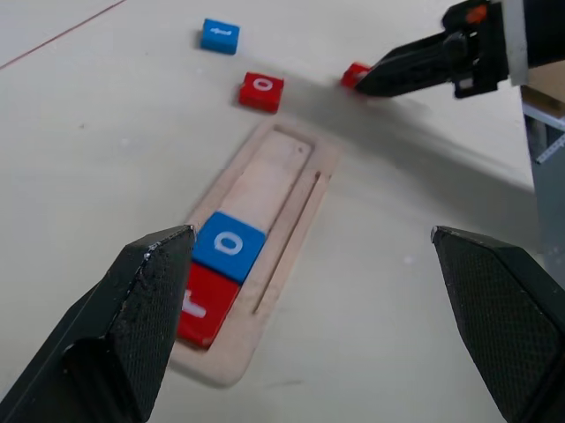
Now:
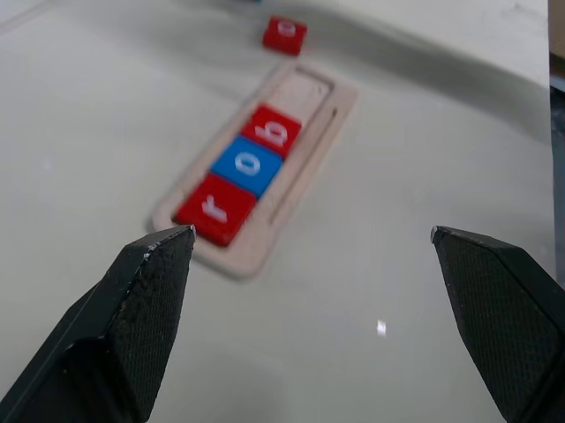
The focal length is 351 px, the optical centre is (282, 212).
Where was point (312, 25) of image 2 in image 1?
[289, 81]
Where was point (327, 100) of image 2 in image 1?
[309, 161]
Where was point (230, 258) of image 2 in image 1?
[211, 361]
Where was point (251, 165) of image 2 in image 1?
[232, 246]
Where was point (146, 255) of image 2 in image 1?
on the gripper
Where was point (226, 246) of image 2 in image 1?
[206, 348]
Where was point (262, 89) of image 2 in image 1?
[239, 153]
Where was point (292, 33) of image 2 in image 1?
[269, 91]
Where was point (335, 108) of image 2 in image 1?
[317, 171]
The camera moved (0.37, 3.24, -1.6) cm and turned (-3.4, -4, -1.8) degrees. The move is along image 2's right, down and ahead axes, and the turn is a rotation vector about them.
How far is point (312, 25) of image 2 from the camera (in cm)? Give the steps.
Same point in image 1: (289, 81)
Lens distortion: small
With the camera's turn undone = (289, 81) rotated by (3.4, 4, 1.8) degrees = (319, 57)
Parallax in y = 57 - 25 = 32 px
Pixels from centre = 57 - 212 = -155 px
Depth = (focal length × move down - pixels from centre × move ahead) / parallax = (351 × 3.24 - (-155) × (-1.6)) / 32 = (1137.24 - 248) / 32 = 889.24 / 32 = 27.8 cm
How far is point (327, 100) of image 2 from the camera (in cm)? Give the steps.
Same point in image 1: (309, 161)
Lens distortion: small
With the camera's turn undone = (309, 161) rotated by (3.4, 4, 1.8) degrees = (336, 140)
Parallax in y = 140 - 100 = 40 px
Pixels from centre = 140 - 212 = -72 px
Depth = (focal length × move down - pixels from centre × move ahead) / parallax = (351 × 3.24 - (-72) × (-1.6)) / 40 = (1137.24 - 115.2) / 40 = 1022.04 / 40 = 25.6 cm
